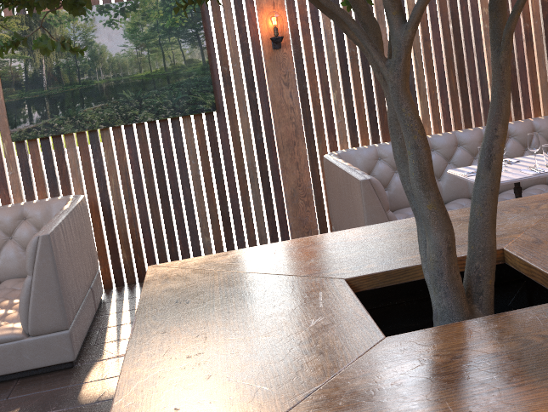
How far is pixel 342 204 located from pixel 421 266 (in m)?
3.28

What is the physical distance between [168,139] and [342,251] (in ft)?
13.1

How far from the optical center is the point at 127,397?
1.72 meters

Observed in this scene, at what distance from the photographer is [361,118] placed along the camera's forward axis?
6528 mm

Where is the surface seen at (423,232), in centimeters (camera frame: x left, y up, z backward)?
(-42, -8, -209)

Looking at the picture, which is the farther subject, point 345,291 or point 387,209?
point 387,209

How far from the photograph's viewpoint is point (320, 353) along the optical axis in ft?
5.82

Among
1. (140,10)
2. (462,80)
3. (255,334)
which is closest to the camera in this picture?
(255,334)

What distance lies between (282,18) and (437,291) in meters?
4.56

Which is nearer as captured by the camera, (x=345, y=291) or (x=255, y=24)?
(x=345, y=291)

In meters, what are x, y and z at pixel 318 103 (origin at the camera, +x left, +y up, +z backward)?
(-0.38, 0.89, -6.47)

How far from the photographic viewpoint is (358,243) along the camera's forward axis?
2.70 metres

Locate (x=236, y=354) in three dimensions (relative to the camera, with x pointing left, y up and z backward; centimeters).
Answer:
(9, -35, -186)

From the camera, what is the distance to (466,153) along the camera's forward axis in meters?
6.41

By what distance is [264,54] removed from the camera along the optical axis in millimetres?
6344

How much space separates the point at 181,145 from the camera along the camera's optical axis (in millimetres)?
6413

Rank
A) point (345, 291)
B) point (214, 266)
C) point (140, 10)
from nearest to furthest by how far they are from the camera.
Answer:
point (345, 291) → point (214, 266) → point (140, 10)

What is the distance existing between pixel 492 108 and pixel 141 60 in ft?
15.2

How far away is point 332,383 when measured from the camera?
161 cm

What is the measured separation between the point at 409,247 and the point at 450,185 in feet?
13.1

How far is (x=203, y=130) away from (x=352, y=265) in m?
4.14

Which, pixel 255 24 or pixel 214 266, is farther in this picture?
pixel 255 24

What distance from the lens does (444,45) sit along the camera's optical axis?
21.3ft
